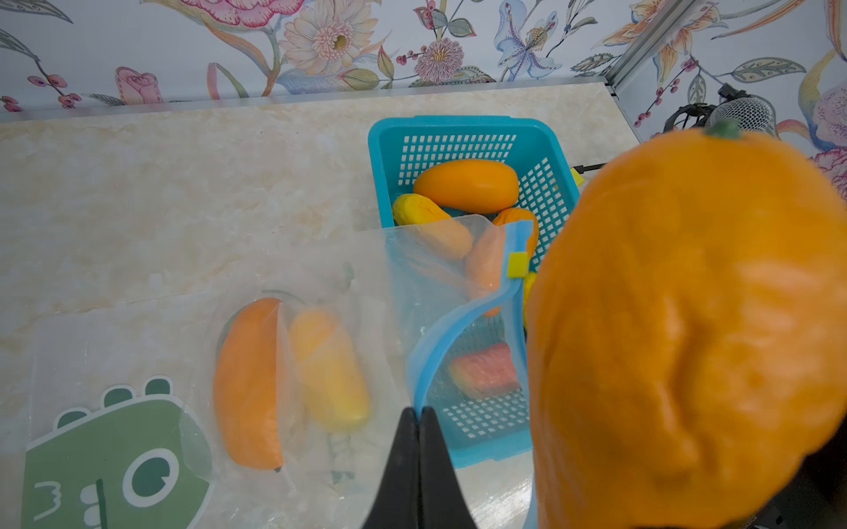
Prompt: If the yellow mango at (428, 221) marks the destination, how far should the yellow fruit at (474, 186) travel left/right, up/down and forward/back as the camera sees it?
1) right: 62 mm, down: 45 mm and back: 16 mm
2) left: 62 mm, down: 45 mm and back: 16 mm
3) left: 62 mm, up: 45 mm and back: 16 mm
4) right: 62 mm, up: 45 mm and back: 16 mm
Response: 2

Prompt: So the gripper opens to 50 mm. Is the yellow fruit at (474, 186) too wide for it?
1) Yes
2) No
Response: 1

